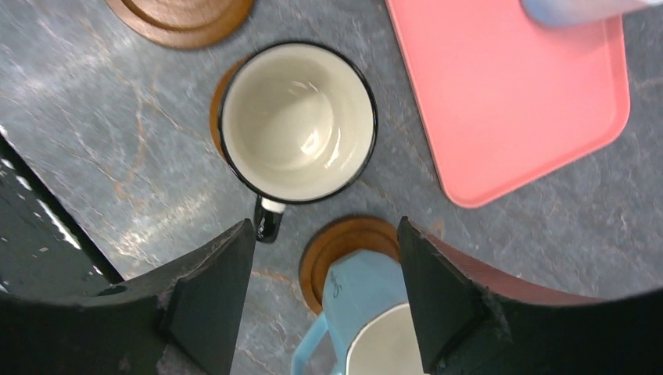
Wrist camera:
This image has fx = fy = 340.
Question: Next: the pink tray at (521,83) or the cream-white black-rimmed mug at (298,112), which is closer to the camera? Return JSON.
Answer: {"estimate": "cream-white black-rimmed mug"}

